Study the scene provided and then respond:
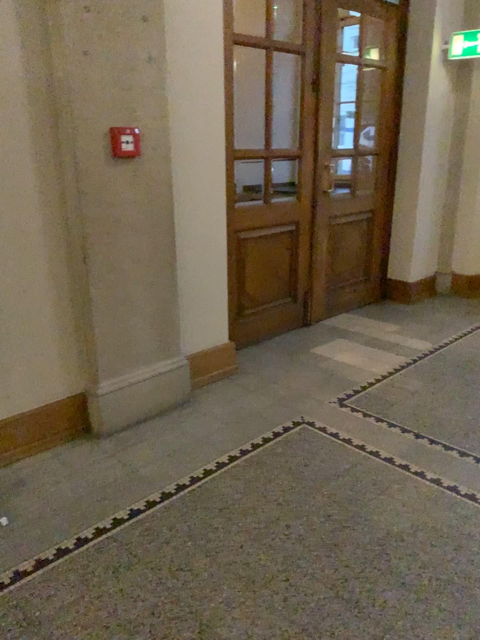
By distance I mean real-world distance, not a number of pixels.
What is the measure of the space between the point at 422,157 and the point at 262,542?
400cm

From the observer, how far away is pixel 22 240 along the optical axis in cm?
243

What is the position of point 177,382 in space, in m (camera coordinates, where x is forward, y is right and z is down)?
(3.12, -0.36, 0.41)

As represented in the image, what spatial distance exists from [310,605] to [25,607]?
951 mm

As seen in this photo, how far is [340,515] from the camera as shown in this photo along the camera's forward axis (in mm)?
2184

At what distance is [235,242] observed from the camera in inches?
148

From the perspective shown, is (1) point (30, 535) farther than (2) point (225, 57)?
No

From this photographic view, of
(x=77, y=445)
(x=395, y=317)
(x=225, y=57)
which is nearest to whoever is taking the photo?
(x=77, y=445)

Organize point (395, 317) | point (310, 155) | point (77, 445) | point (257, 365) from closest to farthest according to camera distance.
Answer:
point (77, 445) < point (257, 365) < point (310, 155) < point (395, 317)

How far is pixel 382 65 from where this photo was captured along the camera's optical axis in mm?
4574

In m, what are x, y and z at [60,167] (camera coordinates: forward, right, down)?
(2.47, -0.84, -0.68)

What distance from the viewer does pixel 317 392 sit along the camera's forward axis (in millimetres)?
3285

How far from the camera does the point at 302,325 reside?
448cm

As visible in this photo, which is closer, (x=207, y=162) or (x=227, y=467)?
(x=227, y=467)

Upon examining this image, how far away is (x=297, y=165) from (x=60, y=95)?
2.10 meters

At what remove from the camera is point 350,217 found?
4.70 meters

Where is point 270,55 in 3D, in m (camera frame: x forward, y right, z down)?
(3.62, 0.21, -1.77)

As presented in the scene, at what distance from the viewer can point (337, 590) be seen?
1.82m

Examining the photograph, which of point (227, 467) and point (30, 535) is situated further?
point (227, 467)

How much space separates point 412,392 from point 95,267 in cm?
205

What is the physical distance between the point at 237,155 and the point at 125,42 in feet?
4.23

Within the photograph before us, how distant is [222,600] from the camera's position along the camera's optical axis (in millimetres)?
1785

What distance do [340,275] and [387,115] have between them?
1507 mm
